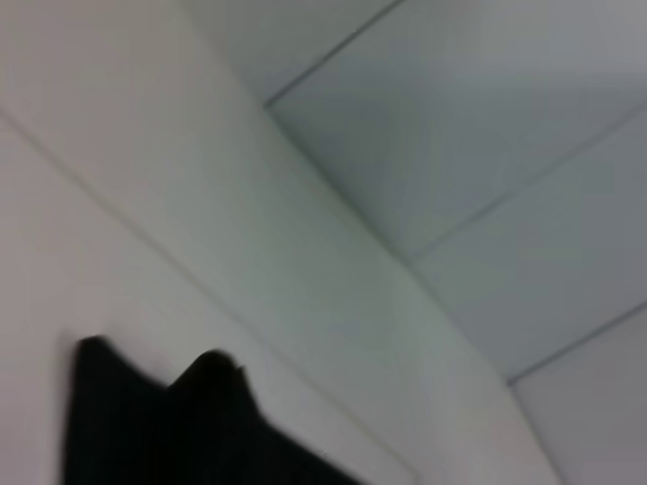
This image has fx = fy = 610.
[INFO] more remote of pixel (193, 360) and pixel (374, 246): Pixel (374, 246)
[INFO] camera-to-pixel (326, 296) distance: 57.8 cm
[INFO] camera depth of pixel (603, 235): 108.8 cm
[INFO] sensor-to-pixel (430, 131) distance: 98.4 cm
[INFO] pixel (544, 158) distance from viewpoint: 101.2 cm
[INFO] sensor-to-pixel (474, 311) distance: 115.8 cm
